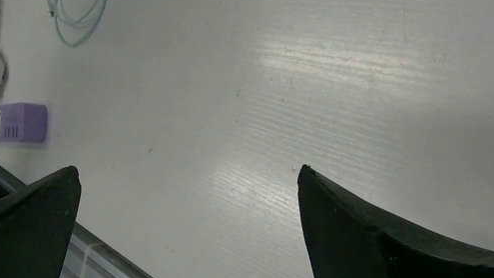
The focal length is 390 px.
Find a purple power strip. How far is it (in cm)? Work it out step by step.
Pixel: (9, 123)
Edge pixels: (9, 104), (9, 141)
Size in the image = 141 - 104 = 37 px
Actual size ≈ 4.7 cm
Depth = focal length × actual size / size in the image = 390 × 4.7 / 37 = 49.5 cm
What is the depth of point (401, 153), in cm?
23.1
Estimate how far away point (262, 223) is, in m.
0.287
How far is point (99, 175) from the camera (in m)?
0.417
